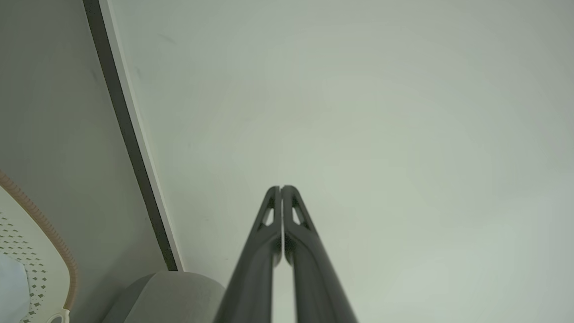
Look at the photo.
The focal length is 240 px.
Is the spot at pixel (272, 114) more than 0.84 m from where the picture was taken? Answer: no
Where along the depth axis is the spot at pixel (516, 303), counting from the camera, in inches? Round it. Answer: approx. 40 in
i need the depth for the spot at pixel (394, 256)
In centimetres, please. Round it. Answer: approx. 90 cm
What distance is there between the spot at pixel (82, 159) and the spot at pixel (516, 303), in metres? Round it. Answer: approx. 1.69 m
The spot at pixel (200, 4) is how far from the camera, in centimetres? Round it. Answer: approx. 56 cm
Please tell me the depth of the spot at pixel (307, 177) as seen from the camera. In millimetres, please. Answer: approx. 758 mm
